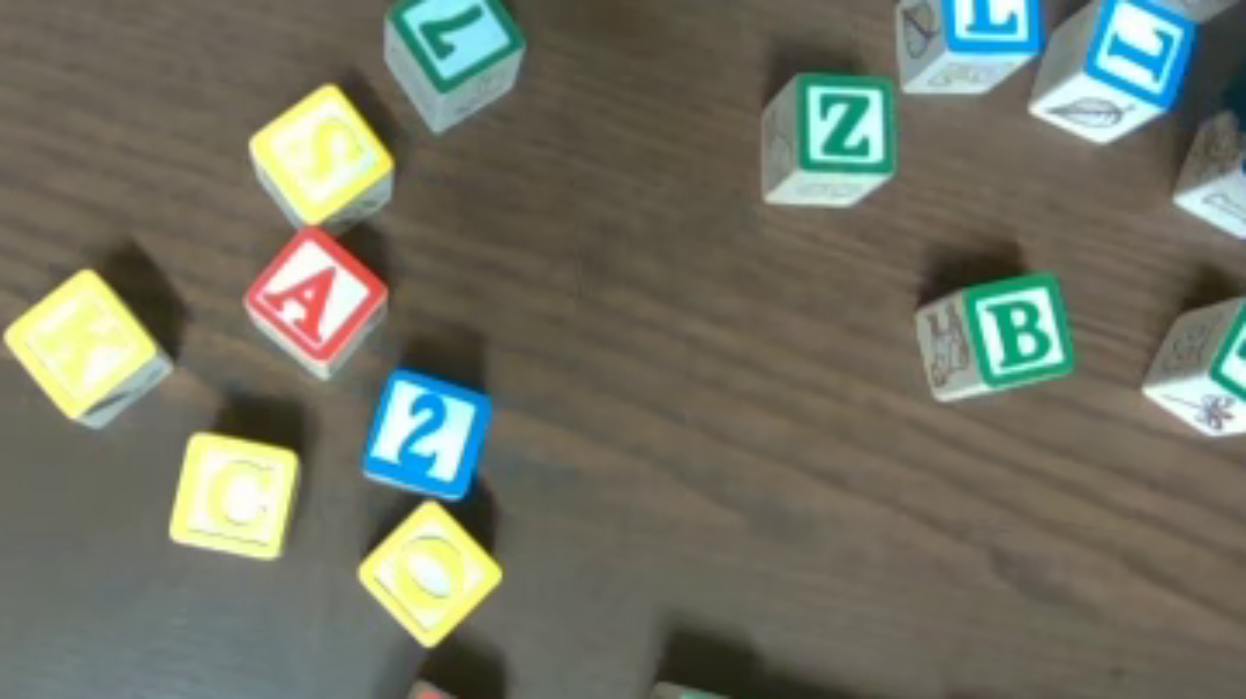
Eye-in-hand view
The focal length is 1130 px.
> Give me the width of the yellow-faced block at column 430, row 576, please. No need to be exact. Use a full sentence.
The span of the yellow-faced block at column 430, row 576 from edge to edge is 30 millimeters.
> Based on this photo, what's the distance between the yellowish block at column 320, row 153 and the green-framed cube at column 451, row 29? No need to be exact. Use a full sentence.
As the crow flies, the yellowish block at column 320, row 153 to the green-framed cube at column 451, row 29 is 52 millimeters.
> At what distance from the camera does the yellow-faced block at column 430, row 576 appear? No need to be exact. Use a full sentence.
In this image, the depth of the yellow-faced block at column 430, row 576 is roughly 307 millimeters.
